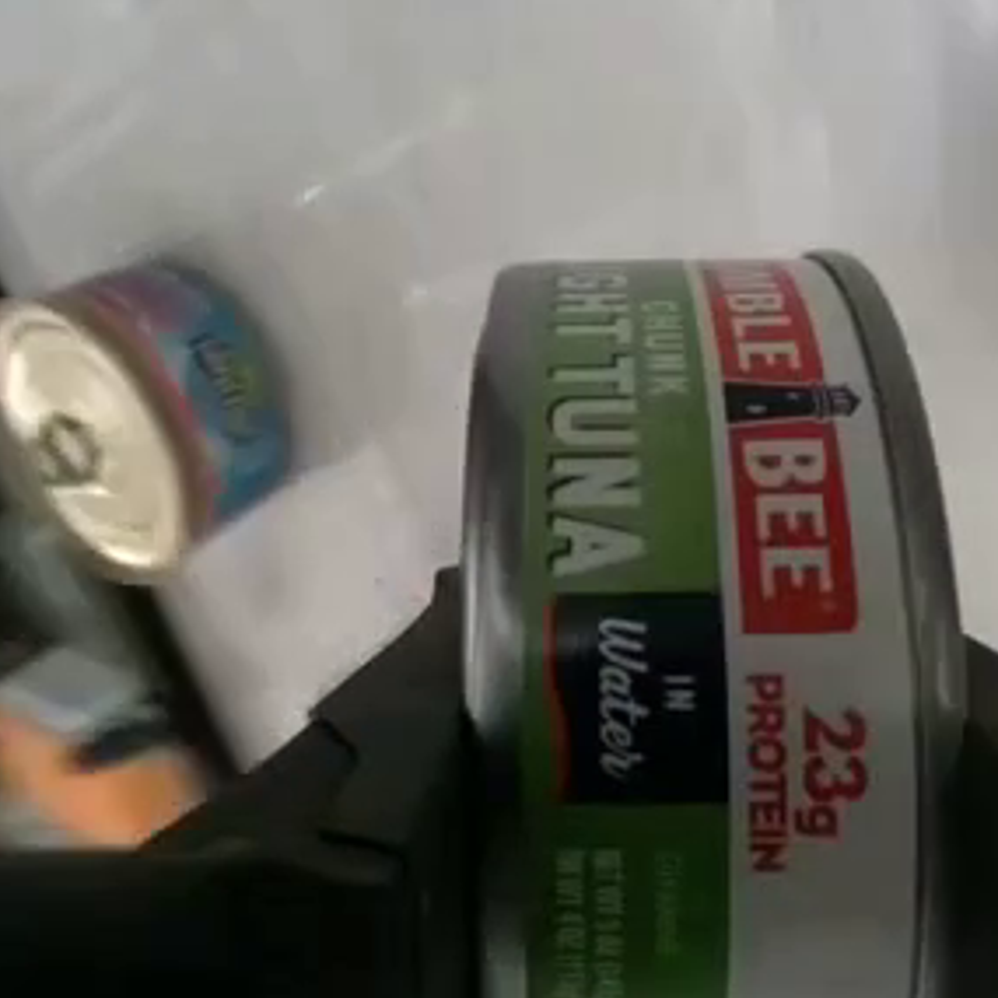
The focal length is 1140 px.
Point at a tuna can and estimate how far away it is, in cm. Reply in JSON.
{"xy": [709, 579], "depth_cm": 7.4}
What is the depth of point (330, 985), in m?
0.05
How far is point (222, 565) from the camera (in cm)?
38.5
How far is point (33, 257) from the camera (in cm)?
38.6
